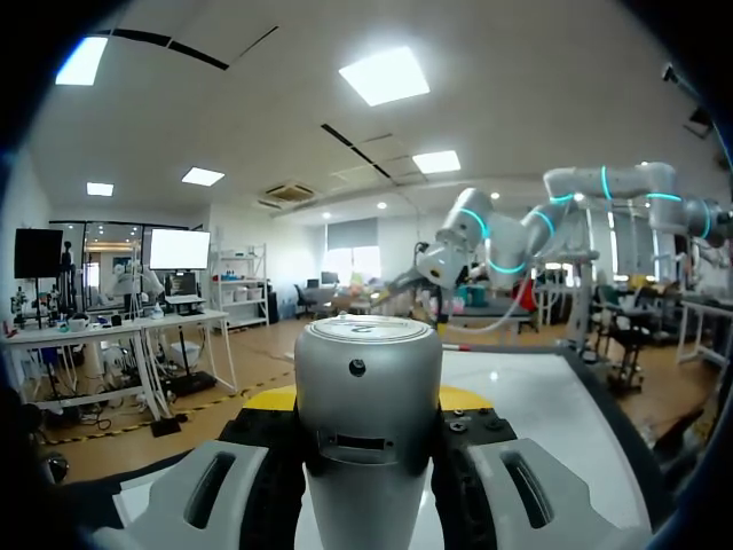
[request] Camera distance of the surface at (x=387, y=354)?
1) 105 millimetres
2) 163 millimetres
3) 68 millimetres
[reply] 3
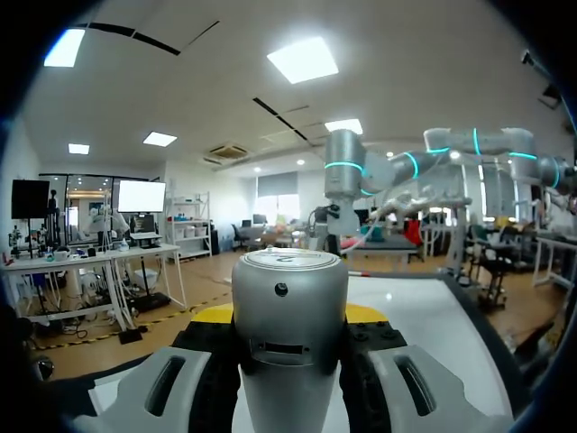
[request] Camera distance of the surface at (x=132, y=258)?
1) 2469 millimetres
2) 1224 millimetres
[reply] 2
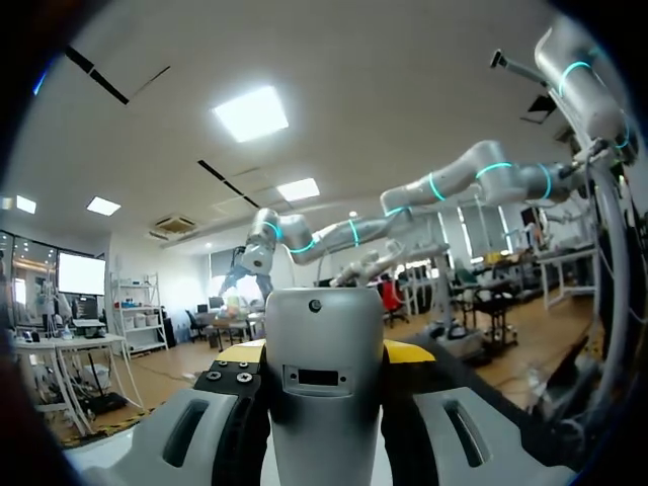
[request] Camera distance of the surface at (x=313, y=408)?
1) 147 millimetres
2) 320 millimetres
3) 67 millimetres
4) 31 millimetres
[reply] 3
